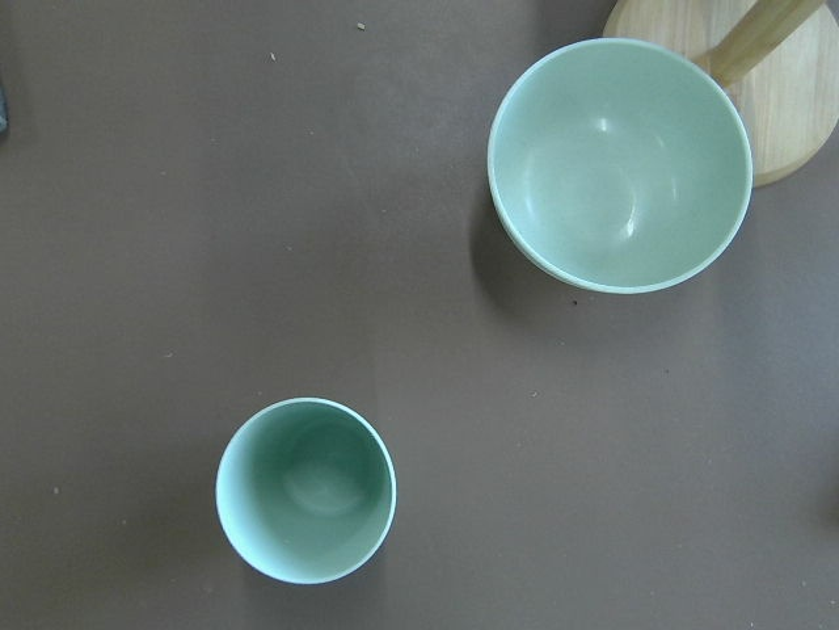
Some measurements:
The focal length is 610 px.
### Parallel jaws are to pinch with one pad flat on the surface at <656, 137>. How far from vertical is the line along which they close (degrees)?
51

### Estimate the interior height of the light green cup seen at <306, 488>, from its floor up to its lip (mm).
81

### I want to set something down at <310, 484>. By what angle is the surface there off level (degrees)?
1

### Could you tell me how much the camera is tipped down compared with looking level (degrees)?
83

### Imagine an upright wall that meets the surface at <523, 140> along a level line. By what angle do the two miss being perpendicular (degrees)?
59

